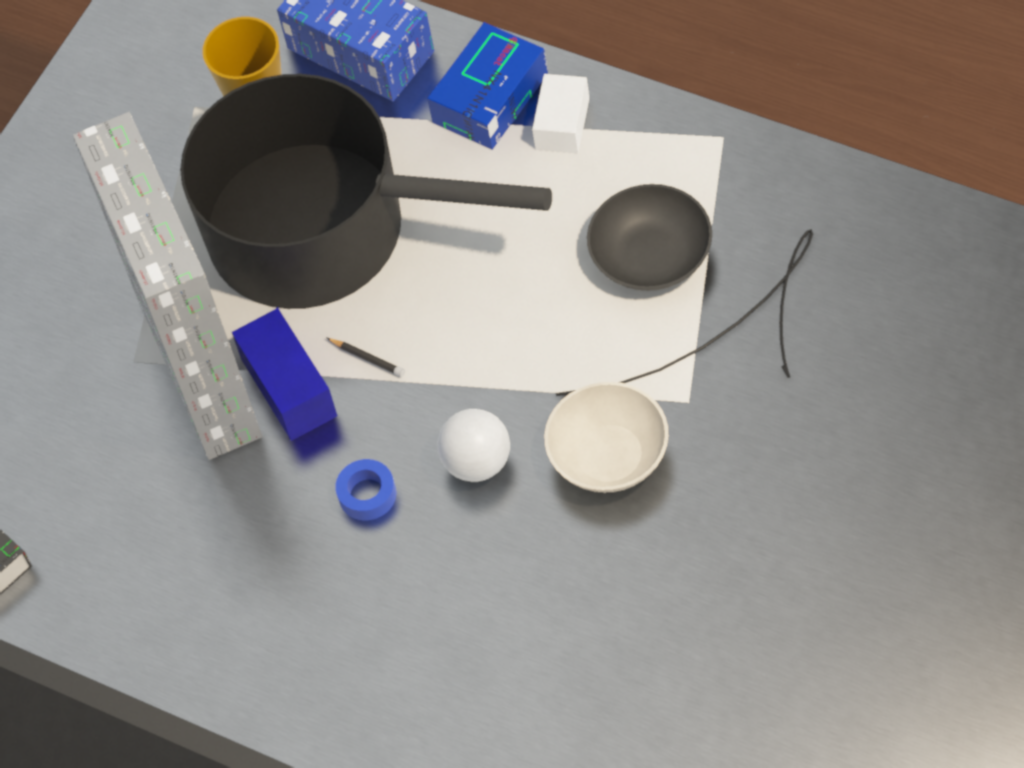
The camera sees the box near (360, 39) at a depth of 293 cm.
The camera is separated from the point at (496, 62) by 292 cm.
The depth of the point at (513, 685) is 262 cm.
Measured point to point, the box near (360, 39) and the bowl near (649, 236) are 36 cm apart.
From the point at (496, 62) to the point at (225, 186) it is 30 cm.
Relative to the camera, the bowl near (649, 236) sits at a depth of 284 cm.
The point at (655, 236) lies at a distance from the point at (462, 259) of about 19 cm.
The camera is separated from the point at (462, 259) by 286 cm.
